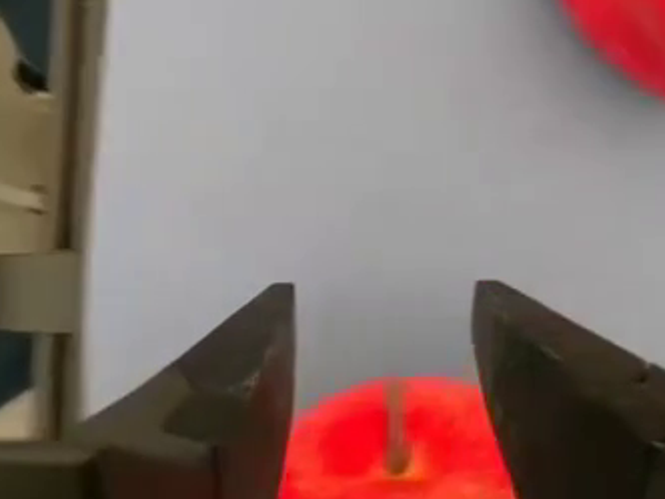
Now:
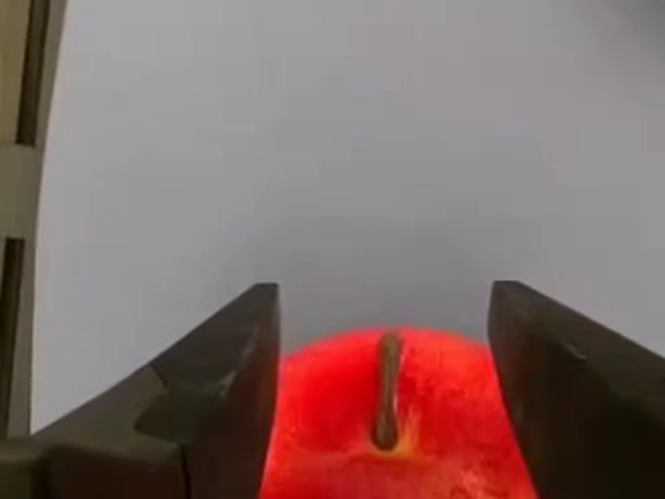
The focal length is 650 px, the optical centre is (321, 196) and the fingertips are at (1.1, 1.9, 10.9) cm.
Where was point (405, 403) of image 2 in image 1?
[411, 436]
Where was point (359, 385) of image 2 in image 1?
[370, 424]
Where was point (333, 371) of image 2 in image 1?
[348, 416]
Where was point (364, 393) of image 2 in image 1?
[375, 430]
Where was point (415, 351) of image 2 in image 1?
[417, 393]
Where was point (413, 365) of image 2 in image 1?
[416, 404]
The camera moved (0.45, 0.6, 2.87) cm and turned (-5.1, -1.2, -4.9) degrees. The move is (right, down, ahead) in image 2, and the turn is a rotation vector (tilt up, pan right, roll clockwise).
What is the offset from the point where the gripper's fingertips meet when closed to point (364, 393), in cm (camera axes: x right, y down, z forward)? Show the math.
Match in image 1: (375, 430)
Lens distortion: small, but the shift is too small to rely on once the turn is undone
Depth by eye ~ 12.5 cm
Right of the camera = (x - centre x) * depth / focal length = (364 - 321) * 12.5 / 650 = 0.8 cm
Down from the camera = (y - centre y) * depth / focal length = (393 - 196) * 12.5 / 650 = 3.8 cm
Offset = (right, down, depth) - fingertips = (0.8, 3.8, 12.5) - (1.1, 1.9, 10.9) = (-0.3, 1.9, 1.6) cm
Between the fingers? no
